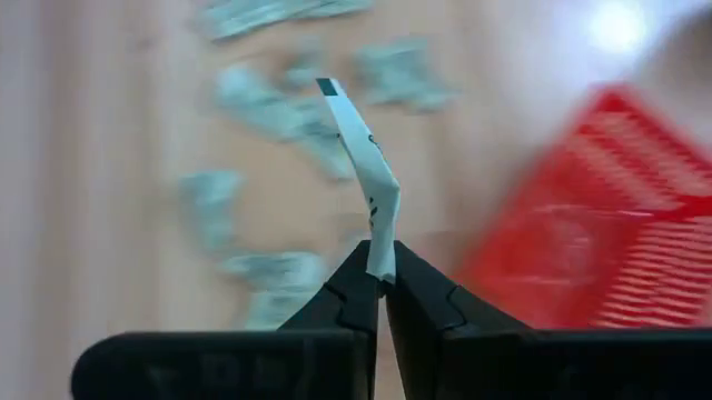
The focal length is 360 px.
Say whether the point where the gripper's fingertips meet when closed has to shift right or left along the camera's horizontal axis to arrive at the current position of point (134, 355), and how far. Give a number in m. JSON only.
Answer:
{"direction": "left", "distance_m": 0.032}

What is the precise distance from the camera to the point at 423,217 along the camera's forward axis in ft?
0.77

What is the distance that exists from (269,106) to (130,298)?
0.463 feet

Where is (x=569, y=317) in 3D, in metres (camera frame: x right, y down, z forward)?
(0.134, 0.075, 0.225)

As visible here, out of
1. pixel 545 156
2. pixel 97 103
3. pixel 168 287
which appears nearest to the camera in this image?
pixel 168 287

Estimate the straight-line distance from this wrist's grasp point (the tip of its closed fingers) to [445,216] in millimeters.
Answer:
137

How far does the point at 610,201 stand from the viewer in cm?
25.3

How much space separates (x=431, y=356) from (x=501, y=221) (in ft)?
0.63

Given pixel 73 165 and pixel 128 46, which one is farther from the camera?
pixel 128 46

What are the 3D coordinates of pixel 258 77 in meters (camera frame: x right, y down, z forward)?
(-0.065, -0.083, 0.248)

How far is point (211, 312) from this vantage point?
0.665 feet

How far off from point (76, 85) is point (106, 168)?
63 millimetres

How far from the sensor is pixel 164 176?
0.726 feet

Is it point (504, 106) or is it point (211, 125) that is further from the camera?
point (504, 106)

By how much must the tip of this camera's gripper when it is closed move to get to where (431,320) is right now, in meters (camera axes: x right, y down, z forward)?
(0.004, 0.004, -0.042)

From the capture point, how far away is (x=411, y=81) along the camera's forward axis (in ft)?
0.85

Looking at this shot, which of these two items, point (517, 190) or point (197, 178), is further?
point (517, 190)

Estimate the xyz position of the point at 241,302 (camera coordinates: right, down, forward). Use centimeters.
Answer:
(-6.4, 6.0, 20.6)

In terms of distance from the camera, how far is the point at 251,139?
23.6cm

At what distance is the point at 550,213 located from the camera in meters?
0.24

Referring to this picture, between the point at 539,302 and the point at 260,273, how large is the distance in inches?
6.78

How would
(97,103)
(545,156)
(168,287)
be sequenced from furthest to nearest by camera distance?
(545,156)
(97,103)
(168,287)

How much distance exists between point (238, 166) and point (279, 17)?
0.12 m

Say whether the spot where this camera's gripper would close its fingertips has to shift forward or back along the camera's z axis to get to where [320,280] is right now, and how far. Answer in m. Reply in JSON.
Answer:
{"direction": "forward", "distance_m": 0.104}

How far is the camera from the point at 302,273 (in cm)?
20.8

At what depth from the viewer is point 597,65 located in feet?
0.96

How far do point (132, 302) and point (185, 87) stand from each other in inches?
5.45
